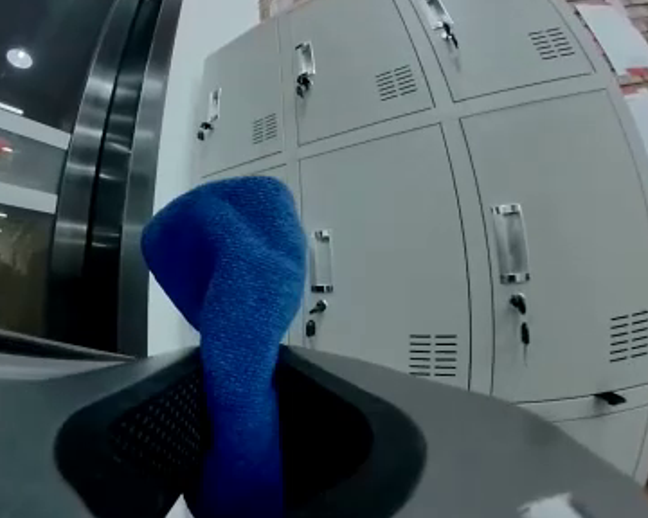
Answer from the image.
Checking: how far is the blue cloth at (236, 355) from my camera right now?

~8.3 centimeters.

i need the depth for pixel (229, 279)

~8.5 centimeters.

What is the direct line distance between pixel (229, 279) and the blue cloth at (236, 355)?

~2.5 centimeters.

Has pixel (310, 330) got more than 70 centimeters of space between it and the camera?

No.

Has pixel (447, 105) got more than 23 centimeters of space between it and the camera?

Yes.

